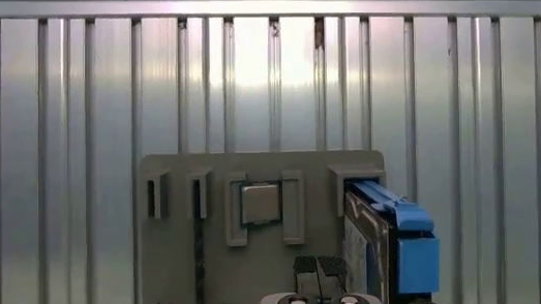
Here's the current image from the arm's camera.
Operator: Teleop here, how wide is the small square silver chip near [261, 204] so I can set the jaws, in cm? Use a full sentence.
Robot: The true width of the small square silver chip near [261, 204] is 3.1 cm.
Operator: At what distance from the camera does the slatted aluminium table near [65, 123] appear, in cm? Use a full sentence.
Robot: From the viewpoint of this photo, the slatted aluminium table near [65, 123] is 35.2 cm away.
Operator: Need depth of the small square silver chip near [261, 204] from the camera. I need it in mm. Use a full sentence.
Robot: The camera is separated from the small square silver chip near [261, 204] by 339 mm.
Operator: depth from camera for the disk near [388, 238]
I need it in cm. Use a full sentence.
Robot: In this image, the depth of the disk near [388, 238] is roughly 20.4 cm.
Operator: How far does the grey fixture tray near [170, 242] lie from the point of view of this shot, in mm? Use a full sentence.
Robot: The grey fixture tray near [170, 242] lies at roughly 344 mm from the camera.
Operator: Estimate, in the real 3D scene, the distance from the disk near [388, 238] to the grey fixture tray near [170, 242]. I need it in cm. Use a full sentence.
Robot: The distance of the disk near [388, 238] from the grey fixture tray near [170, 242] is about 21.0 cm.
